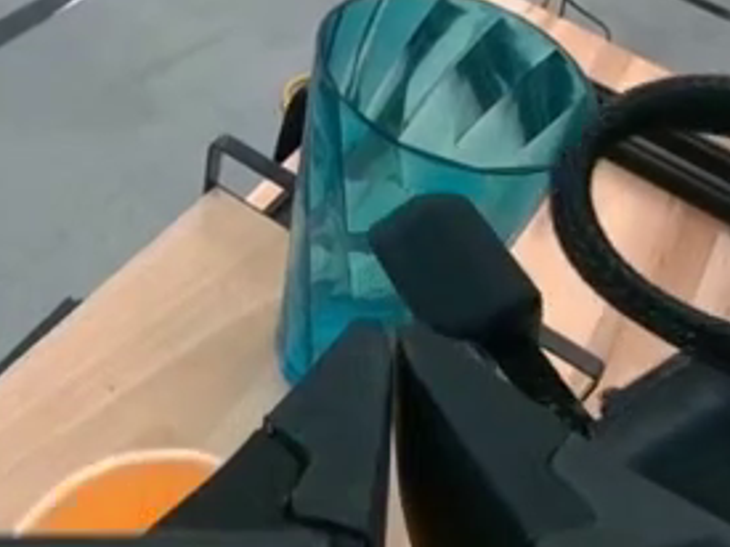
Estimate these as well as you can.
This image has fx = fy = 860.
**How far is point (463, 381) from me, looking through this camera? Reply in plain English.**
Depth: 8.8 cm.

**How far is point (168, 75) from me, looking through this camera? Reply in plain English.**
Depth: 190.5 cm.

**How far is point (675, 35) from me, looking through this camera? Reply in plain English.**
Depth: 253.0 cm.

